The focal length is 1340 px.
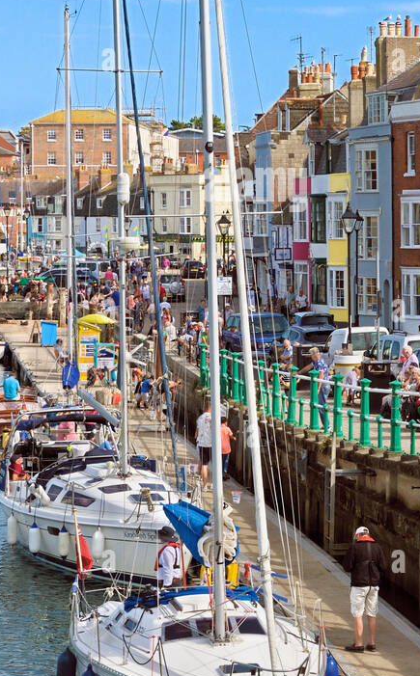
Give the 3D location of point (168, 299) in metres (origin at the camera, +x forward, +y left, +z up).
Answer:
(72.43, 2.23, 2.08)

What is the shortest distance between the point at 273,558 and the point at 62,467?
237 inches

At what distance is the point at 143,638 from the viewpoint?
17.6 m

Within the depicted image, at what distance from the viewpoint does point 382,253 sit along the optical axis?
5485cm

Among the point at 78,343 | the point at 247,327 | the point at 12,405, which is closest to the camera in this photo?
the point at 247,327

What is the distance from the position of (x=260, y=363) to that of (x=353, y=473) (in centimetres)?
1071

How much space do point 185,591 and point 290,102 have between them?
6089cm

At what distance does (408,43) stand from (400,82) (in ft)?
11.3

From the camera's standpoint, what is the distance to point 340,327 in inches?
1837

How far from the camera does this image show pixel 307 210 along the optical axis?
6459 centimetres

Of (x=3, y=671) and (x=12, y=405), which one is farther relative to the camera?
(x=12, y=405)

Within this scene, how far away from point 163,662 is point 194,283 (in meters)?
61.9

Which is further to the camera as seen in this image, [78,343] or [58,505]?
[78,343]

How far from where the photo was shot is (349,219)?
3737cm

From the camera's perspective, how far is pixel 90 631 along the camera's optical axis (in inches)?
748

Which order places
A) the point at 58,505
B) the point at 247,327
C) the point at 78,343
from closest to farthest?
the point at 247,327
the point at 58,505
the point at 78,343

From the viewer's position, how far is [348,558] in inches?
737

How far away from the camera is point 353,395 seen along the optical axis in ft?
98.1

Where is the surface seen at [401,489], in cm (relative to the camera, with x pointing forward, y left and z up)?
(2335, -330, -260)

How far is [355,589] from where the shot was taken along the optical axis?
18.5 meters

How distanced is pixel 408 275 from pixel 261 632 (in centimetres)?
3706

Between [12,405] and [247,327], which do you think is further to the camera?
[12,405]

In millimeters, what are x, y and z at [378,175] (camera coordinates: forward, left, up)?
(54938, -6963, 6712)
